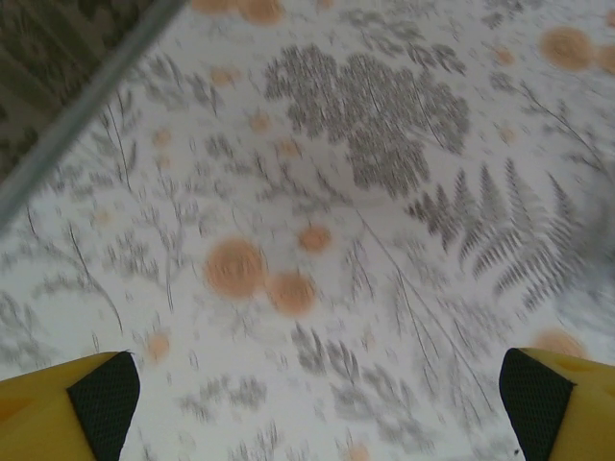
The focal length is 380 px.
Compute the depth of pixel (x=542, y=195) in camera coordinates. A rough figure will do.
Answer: About 26 cm.
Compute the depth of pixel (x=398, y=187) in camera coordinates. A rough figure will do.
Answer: About 26 cm.
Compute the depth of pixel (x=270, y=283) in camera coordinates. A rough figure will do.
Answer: About 24 cm.
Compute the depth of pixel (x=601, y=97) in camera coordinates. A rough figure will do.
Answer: About 28 cm.
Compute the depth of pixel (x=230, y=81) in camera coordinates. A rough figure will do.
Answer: About 27 cm.
